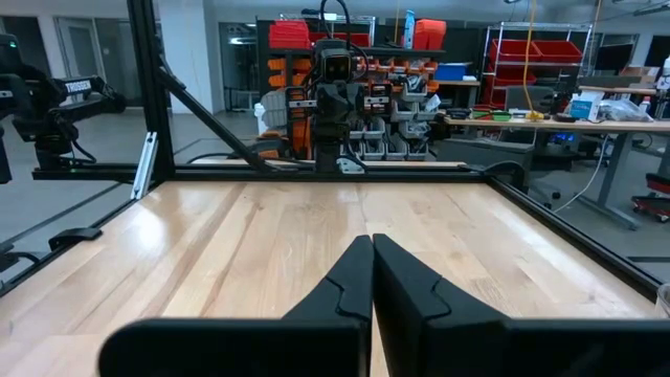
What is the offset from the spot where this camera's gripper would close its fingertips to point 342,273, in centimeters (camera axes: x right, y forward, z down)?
(-0.9, -3.2, 0.0)

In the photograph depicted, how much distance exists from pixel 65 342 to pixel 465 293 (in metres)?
0.386

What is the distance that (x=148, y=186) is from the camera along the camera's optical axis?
2.249 feet

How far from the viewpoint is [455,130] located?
8.311 feet

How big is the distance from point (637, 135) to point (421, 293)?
459.2 centimetres

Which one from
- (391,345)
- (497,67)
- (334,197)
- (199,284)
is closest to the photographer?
(391,345)

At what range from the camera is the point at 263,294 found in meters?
0.384

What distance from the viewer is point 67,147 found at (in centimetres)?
74.7

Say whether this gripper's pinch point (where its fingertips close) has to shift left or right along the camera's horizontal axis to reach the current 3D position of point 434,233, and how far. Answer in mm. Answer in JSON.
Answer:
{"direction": "right", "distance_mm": 147}

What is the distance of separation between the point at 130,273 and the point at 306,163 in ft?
1.550

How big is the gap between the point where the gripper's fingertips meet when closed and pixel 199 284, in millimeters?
350

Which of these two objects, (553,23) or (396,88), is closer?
(396,88)

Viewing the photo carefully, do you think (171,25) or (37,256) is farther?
(171,25)

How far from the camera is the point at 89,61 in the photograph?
485.8 cm

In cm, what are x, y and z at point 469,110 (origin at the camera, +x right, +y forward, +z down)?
(105.0, 265.3, -63.6)

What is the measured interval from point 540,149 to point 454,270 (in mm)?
2658

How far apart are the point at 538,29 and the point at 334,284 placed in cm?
555.4

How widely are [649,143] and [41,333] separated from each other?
435.5 centimetres

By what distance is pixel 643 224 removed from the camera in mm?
2670

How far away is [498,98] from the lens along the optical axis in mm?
4434

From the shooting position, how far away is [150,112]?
2.290 ft

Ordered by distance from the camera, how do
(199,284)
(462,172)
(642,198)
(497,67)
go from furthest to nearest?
1. (497,67)
2. (642,198)
3. (462,172)
4. (199,284)

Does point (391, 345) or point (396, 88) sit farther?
point (396, 88)

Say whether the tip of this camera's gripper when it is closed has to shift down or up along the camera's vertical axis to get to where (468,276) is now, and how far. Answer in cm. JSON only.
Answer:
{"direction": "down", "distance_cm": 8.8}

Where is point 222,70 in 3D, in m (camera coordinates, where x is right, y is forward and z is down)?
(-1.681, 5.052, -1.805)

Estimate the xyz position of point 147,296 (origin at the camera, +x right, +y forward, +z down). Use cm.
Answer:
(-20.9, 37.5, 11.7)

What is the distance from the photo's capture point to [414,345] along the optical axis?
0.064 meters
